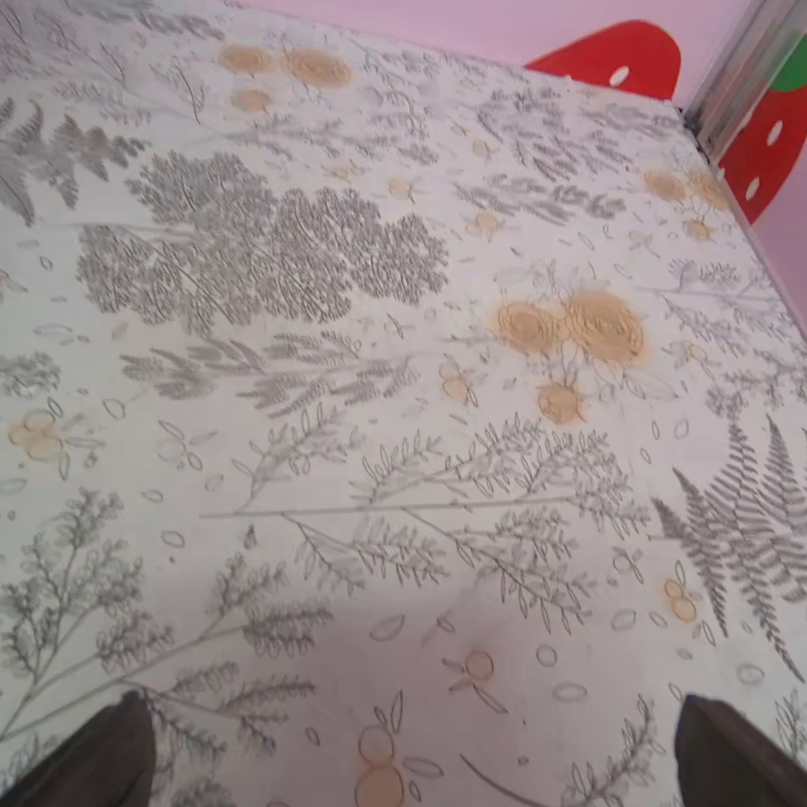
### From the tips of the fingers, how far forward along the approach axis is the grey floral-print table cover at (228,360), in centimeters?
Close to 13.5 cm.

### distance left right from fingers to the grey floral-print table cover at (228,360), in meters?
It comes to 0.069 m to the left.

